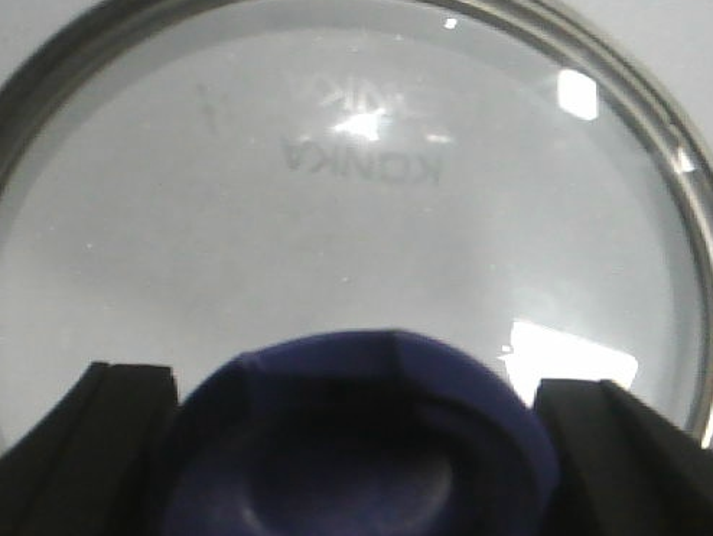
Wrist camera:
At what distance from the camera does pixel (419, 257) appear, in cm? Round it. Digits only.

16

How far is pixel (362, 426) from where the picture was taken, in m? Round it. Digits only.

0.10

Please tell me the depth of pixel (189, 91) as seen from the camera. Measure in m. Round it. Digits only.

0.15

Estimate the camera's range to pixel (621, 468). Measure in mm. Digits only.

91

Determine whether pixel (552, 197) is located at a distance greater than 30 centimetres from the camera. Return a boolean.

False

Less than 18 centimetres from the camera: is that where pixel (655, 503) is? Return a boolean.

True

